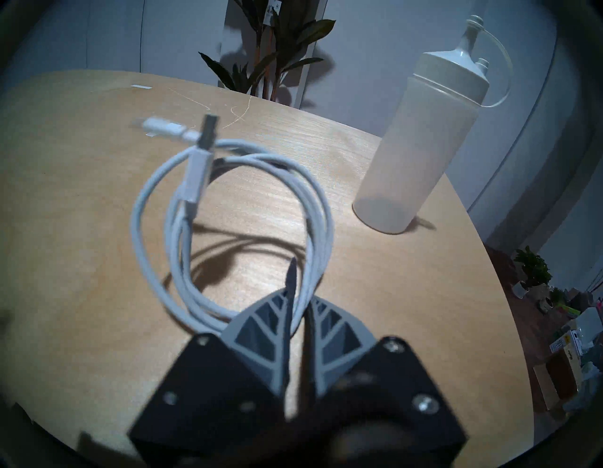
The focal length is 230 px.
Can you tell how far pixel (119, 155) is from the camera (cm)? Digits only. 18.0
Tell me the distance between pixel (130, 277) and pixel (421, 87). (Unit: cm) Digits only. 19.3
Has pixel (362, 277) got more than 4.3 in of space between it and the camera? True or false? true
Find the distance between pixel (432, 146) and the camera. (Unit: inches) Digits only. 5.2
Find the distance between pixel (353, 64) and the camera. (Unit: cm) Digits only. 126.1
